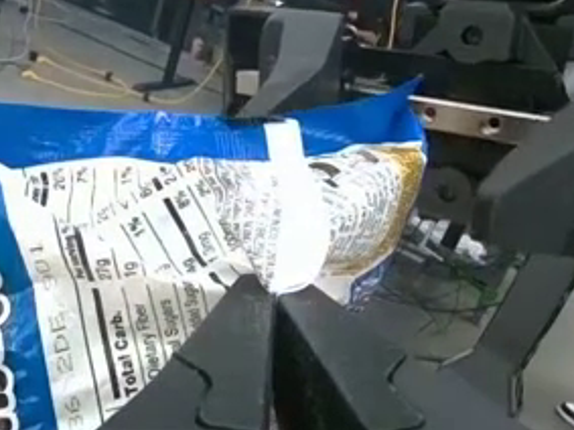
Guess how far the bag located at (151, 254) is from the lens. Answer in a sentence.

The bag located at (151, 254) has a depth from the camera of 11.7 cm.

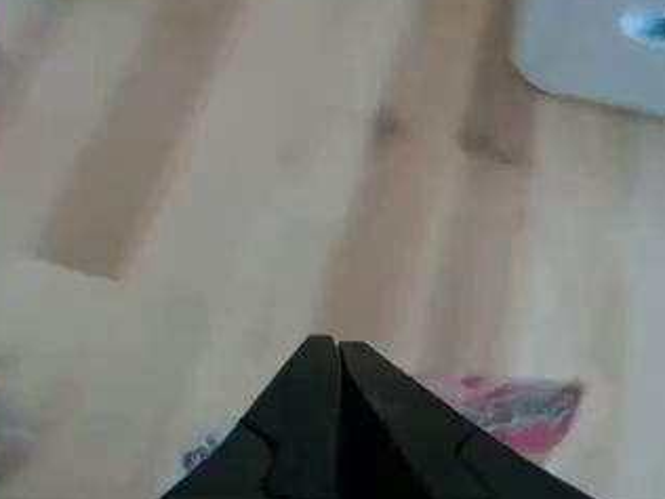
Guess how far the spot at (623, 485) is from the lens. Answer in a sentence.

The spot at (623, 485) has a depth from the camera of 27.9 cm.

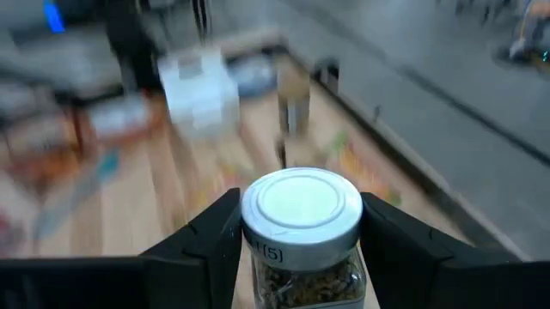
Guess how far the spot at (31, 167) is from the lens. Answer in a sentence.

The spot at (31, 167) has a depth from the camera of 51.0 cm.

